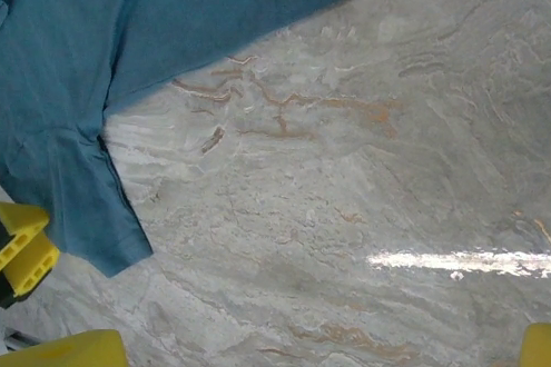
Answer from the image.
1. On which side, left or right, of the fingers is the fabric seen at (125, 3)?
Left.
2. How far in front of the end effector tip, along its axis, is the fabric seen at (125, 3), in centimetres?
18.5 cm.
